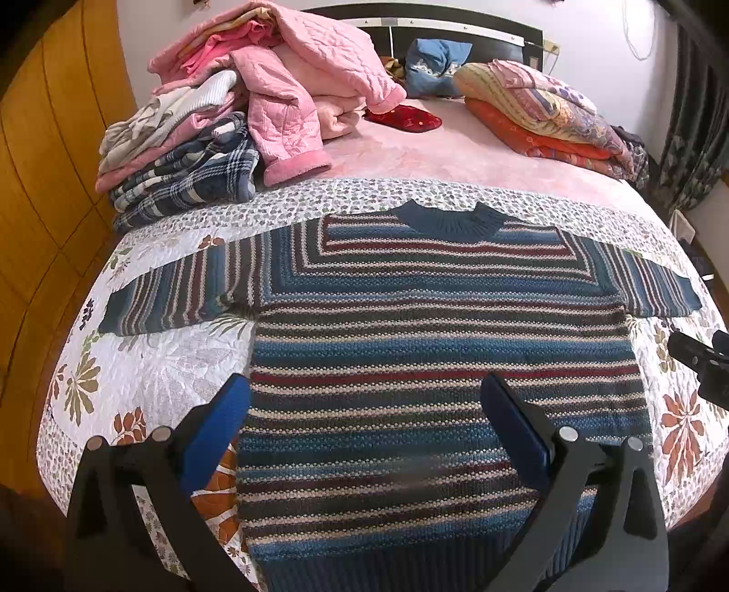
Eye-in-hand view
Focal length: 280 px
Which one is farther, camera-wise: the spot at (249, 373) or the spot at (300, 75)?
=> spot at (300, 75)
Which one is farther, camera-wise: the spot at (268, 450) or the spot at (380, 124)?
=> spot at (380, 124)
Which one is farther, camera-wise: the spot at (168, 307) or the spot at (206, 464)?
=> spot at (168, 307)
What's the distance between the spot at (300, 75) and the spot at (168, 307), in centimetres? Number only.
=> 61.9
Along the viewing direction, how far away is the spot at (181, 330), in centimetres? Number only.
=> 34.8
